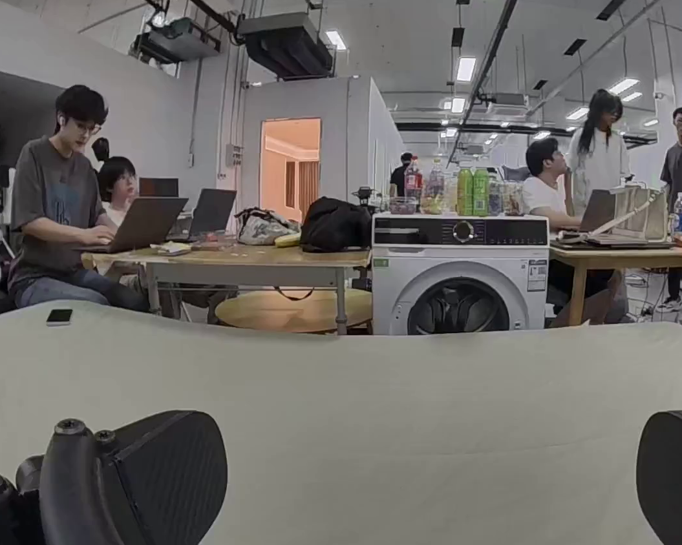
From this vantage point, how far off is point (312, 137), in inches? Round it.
Roughly 251 in from the viewpoint.
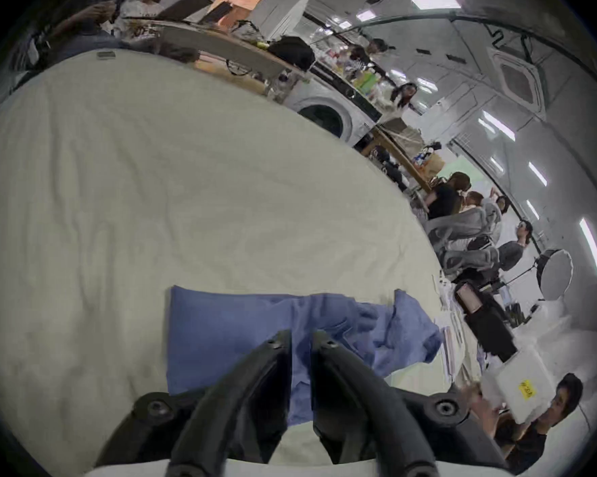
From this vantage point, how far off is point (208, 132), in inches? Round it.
Roughly 12 in from the viewpoint.
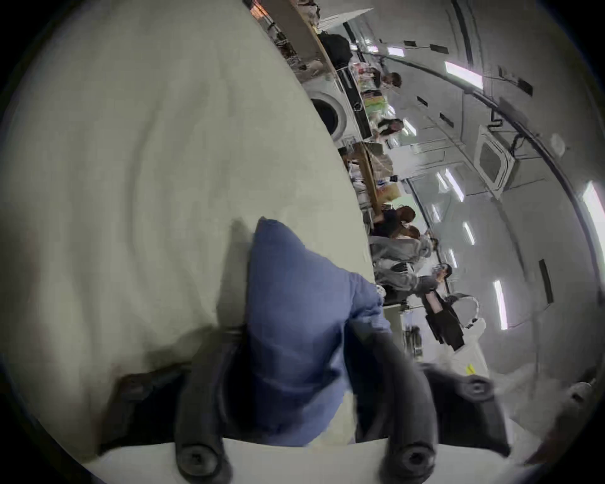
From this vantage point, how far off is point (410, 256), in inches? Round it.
Roughly 59 in from the viewpoint.
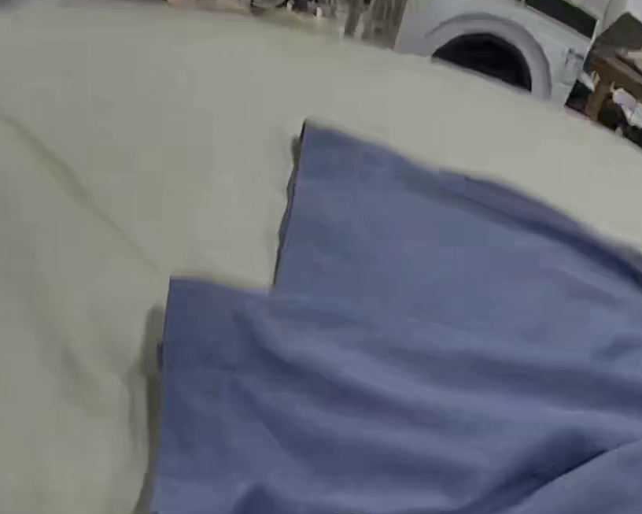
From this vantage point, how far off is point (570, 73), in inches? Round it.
Roughly 48 in from the viewpoint.
